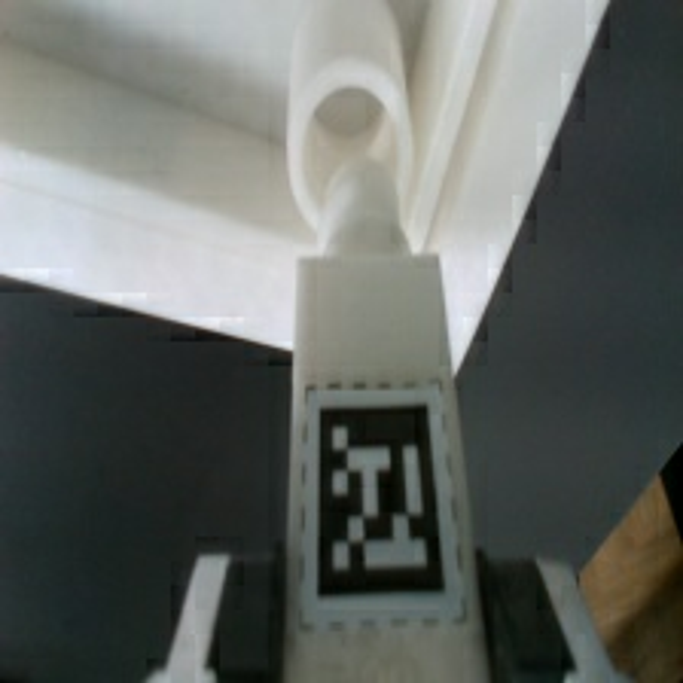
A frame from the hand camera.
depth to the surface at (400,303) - 0.08 m.
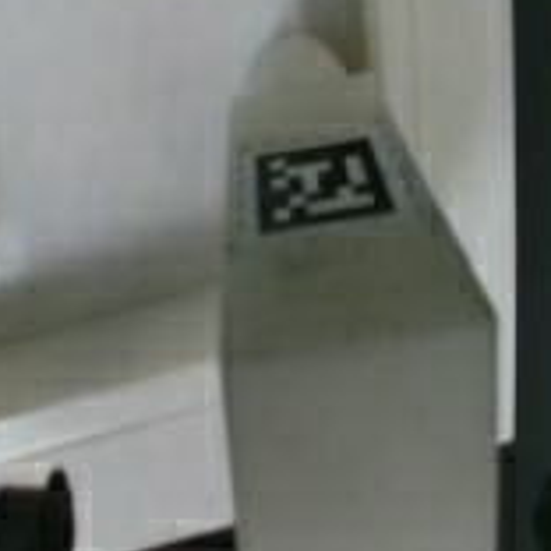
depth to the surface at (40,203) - 0.15 m.
